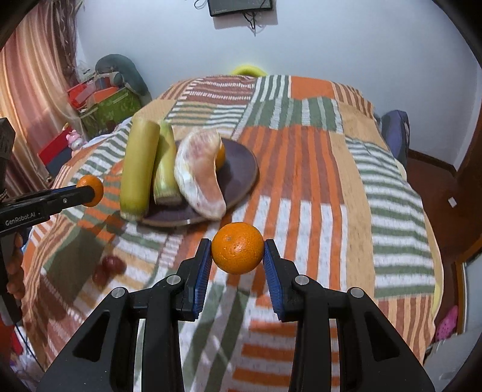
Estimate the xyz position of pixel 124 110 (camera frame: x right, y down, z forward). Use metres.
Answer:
(-0.935, -0.749, 1.234)

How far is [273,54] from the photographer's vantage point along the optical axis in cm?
91.4

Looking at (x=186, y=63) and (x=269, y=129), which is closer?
(x=269, y=129)

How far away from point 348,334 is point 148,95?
5.945 ft

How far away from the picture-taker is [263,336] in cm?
12.6

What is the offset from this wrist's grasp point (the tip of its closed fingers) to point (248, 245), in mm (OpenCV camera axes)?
(6, -11, -25)

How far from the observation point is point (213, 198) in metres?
0.181

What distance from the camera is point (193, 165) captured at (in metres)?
0.186

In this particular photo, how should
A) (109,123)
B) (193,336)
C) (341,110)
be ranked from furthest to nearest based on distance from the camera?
(109,123), (341,110), (193,336)

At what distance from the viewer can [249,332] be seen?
5.15 inches

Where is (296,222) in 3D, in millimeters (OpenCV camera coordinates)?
(64, 24, 190)

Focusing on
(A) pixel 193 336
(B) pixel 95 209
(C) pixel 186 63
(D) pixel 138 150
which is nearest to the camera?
(A) pixel 193 336

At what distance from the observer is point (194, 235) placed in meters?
0.196

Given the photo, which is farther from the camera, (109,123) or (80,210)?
(109,123)

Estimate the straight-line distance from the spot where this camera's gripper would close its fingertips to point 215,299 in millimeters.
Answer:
62

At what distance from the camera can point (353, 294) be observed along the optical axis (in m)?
0.061

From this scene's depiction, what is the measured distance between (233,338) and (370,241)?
0.553 feet

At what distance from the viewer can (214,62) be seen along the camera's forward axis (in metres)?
1.046

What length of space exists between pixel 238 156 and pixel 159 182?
124mm

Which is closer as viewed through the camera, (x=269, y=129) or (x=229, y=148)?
(x=229, y=148)

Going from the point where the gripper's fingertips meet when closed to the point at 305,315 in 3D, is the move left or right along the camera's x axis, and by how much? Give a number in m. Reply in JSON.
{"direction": "right", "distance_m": 0.025}

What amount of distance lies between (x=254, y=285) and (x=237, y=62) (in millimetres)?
1325

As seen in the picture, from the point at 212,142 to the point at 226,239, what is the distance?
0.131 metres

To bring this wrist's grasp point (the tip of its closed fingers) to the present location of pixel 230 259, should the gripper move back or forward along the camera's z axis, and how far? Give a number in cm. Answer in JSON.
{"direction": "back", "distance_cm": 2.6}

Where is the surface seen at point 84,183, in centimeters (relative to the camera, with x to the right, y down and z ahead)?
(-17.1, -1.9, 15.8)

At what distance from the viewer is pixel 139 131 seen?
0.173 meters

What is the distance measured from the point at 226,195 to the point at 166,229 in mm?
81
